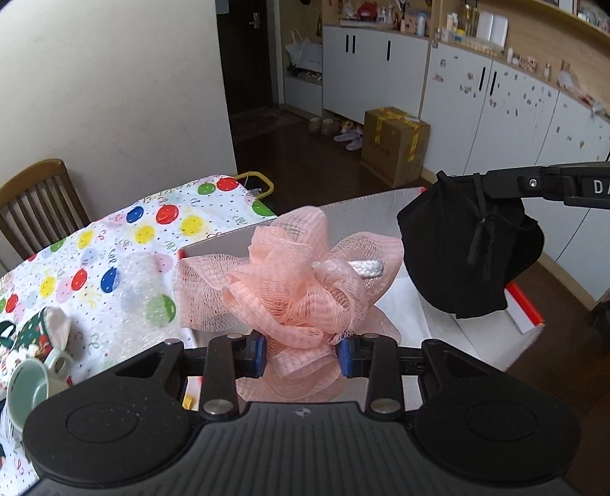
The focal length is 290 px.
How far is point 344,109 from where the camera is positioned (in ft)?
7.01

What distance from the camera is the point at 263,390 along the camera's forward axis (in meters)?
0.14

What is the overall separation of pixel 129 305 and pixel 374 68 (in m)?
2.07

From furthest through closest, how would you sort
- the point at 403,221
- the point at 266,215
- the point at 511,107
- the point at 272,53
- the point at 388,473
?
the point at 272,53 > the point at 511,107 > the point at 266,215 > the point at 403,221 > the point at 388,473

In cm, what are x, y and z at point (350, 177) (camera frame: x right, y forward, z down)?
(32.5, 185.9, -51.6)

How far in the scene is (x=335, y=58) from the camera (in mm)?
1891

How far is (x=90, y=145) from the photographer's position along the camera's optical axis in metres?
0.83

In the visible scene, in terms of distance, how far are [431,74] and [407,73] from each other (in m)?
0.19

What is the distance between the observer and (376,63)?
5.358 feet

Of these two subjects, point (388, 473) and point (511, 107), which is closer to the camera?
point (388, 473)

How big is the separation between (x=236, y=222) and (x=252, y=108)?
279.6 centimetres

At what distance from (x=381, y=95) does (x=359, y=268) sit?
206.2cm

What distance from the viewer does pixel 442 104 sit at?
1422 millimetres

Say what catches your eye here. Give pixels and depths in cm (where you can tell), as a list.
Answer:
- box (438, 324): 30.6 cm
- carton (394, 145): 156.7 cm
- mesh sponge (293, 282)
- table (126, 244): 40.5 cm
- pouch (469, 251): 17.5 cm

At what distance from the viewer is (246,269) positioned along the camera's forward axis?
0.12m

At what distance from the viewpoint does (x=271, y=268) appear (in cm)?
11.9

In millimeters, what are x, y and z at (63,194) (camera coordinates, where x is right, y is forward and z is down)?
(-925, 799, -234)

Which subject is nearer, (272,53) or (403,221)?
(403,221)
